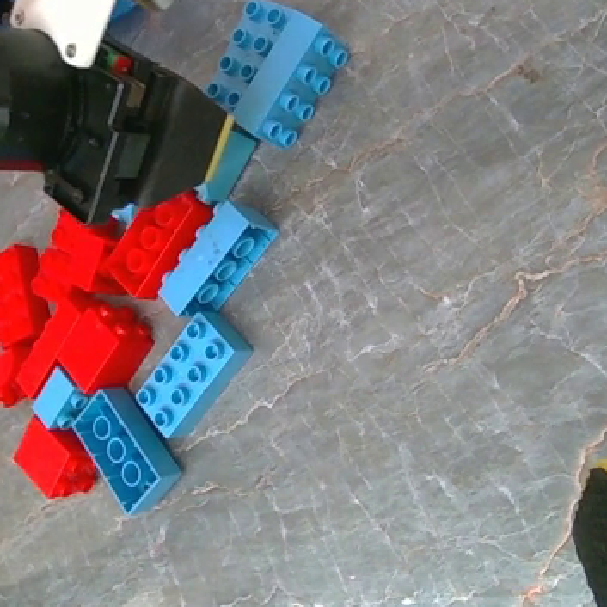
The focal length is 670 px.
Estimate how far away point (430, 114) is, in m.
0.32
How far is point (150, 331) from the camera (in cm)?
39.5
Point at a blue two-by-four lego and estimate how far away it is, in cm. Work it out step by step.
Location: (281, 61)
Edges: (240, 124), (307, 16)
Apparent size = sqrt((307 - 240)**2 + (124 - 16)**2) = 127 px
Real size ~ 6.3 cm
Depth = focal length * real size / apparent size = 670 * 6.3 / 127 = 33.2 cm
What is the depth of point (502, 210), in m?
0.30
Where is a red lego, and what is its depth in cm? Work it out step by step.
Location: (52, 458)
Edges: (26, 431), (85, 490)
Apparent size = sqrt((85 - 26)**2 + (490 - 431)**2) = 83 px
Real size ~ 4.9 cm
Depth = focal length * real size / apparent size = 670 * 4.9 / 83 = 39.6 cm
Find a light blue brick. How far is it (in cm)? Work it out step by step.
Location: (196, 370)
Edges: (155, 422), (230, 326)
Apparent size = sqrt((230 - 155)**2 + (422 - 326)**2) = 122 px
Real size ~ 6.6 cm
Depth = focal length * real size / apparent size = 670 * 6.6 / 122 = 36.2 cm
